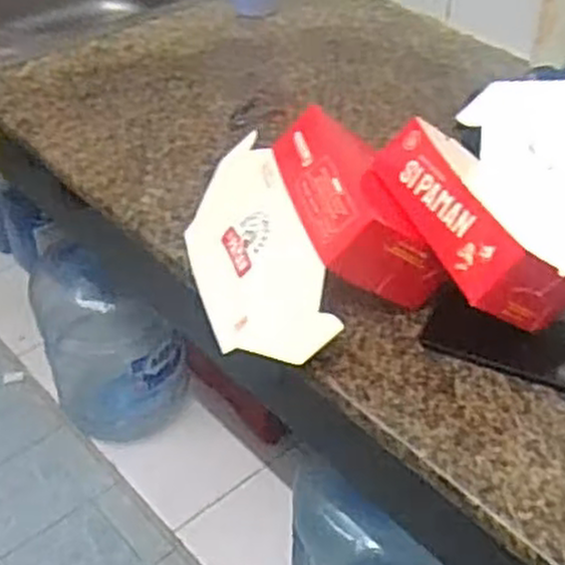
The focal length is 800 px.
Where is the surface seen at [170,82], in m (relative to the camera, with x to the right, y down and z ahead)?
(-0.146, -0.260, 1.055)

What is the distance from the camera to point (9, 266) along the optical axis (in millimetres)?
1978

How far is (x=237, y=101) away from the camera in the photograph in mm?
995

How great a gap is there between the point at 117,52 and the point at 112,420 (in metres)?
0.753

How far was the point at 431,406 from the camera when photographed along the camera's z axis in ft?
2.065

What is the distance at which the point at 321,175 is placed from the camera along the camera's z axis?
27.07 inches

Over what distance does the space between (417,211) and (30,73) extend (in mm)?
643

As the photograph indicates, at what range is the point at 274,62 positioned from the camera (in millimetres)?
1093

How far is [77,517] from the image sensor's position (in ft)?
5.055

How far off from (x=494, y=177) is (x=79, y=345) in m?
1.036

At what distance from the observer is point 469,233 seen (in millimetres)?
611

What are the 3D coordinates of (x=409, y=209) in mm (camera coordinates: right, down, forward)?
(107, -61, 667)

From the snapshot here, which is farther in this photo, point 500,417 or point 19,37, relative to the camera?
point 19,37

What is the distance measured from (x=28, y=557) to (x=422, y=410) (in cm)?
112.1

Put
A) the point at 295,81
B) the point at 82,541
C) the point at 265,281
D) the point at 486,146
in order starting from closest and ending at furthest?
1. the point at 265,281
2. the point at 486,146
3. the point at 295,81
4. the point at 82,541

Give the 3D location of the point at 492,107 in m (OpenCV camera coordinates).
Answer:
(0.203, -0.169, 0.770)

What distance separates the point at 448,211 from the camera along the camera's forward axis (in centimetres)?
62.8

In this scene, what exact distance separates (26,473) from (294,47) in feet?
3.358

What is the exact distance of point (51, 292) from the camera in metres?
1.550

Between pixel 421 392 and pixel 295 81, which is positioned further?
pixel 295 81

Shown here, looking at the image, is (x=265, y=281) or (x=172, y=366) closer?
(x=265, y=281)

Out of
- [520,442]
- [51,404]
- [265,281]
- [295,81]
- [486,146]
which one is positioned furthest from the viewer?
[51,404]

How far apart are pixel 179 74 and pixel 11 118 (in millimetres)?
223
